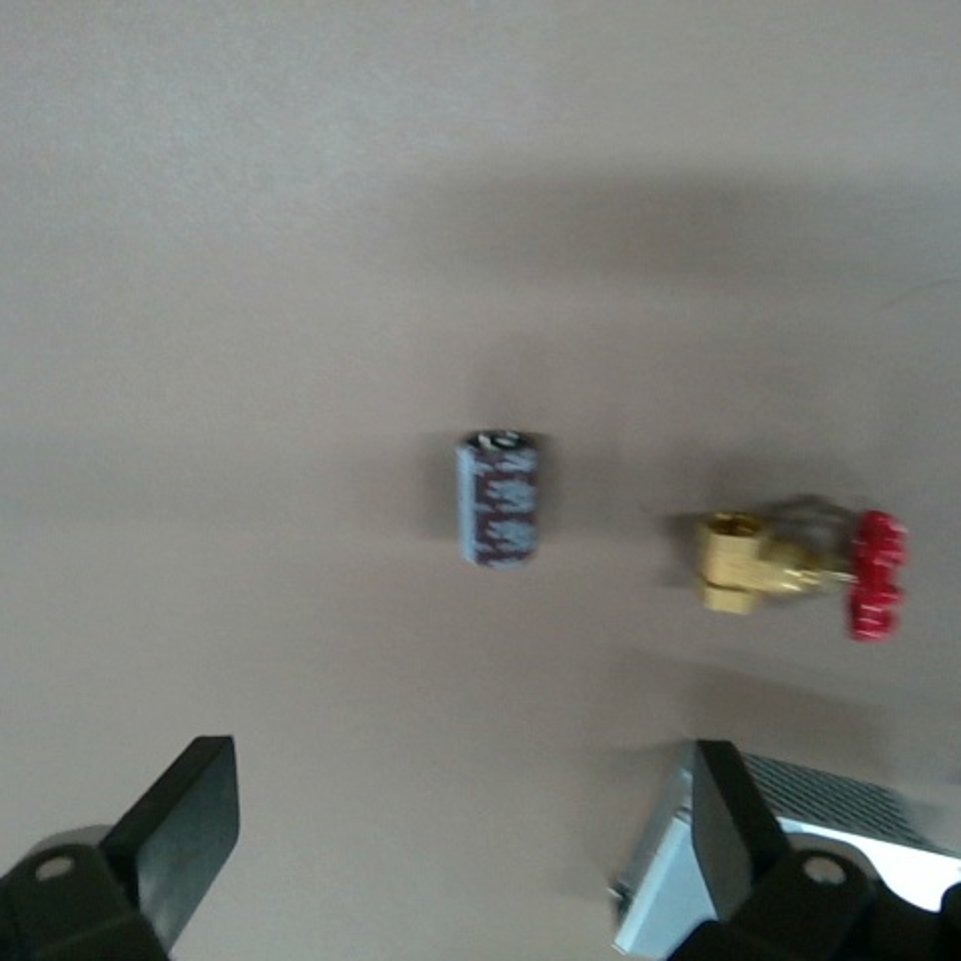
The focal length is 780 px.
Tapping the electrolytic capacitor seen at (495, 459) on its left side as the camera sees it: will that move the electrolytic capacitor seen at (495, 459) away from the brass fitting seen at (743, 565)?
no
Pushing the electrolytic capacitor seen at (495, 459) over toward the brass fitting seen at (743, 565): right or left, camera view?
right
